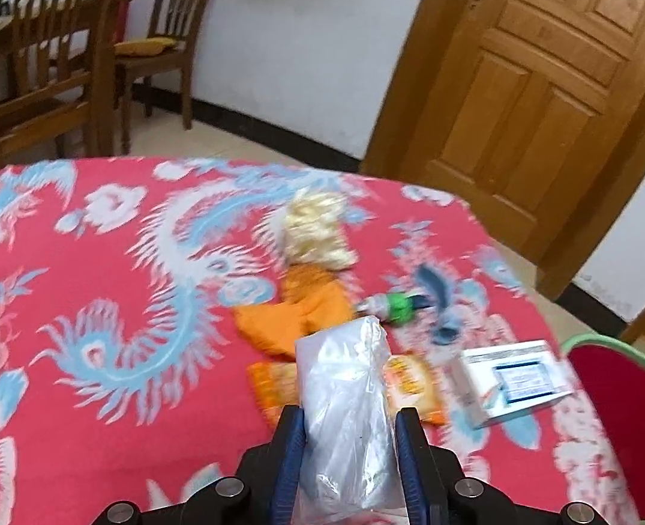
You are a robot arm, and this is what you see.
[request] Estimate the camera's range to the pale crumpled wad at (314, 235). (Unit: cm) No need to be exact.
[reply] 24 cm
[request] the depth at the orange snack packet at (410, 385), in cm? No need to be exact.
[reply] 19 cm
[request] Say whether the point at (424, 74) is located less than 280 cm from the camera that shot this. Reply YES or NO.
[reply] YES
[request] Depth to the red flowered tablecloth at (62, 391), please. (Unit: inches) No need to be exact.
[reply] 6 in
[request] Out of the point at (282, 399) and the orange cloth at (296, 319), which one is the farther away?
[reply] the orange cloth at (296, 319)
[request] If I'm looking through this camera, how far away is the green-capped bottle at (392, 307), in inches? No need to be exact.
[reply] 9 in
